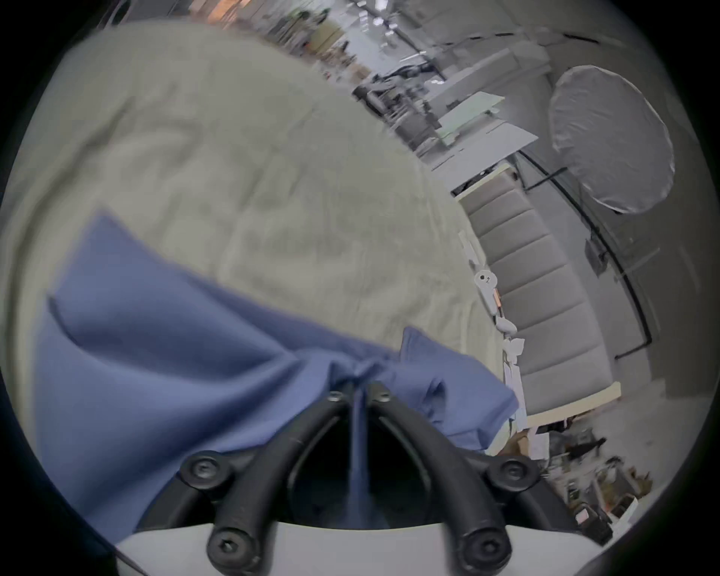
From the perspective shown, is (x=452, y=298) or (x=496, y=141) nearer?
(x=452, y=298)

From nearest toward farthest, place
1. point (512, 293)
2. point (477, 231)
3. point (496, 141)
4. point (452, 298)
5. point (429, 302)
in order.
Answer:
point (429, 302) < point (452, 298) < point (512, 293) < point (477, 231) < point (496, 141)

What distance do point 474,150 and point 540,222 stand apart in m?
2.552

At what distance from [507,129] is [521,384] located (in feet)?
11.036

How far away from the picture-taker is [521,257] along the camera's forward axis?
0.686 meters

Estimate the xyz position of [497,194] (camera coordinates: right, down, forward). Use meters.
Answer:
(0.672, -0.464, 0.842)

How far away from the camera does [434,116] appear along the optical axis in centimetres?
265.3

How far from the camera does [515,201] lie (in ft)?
2.496

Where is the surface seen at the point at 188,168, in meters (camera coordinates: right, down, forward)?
(-0.128, -0.090, 0.108)

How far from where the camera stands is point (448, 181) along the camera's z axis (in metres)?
2.521

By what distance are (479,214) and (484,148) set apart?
233.5 centimetres

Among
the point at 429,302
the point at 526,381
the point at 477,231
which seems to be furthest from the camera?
the point at 477,231

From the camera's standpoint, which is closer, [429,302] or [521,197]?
[429,302]

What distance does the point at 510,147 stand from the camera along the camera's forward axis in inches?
72.08

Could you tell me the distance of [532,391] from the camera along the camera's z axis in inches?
20.17

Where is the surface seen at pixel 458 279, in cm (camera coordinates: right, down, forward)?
(20.8, -2.1, 42.2)

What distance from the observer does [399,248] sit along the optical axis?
0.901 feet

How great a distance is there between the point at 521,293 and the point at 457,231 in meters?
0.364

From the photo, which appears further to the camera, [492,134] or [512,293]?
[492,134]

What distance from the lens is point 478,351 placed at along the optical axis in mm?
368

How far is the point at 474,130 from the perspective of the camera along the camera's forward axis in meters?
2.559

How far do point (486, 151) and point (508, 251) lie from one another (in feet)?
7.954

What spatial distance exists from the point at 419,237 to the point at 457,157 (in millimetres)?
3211
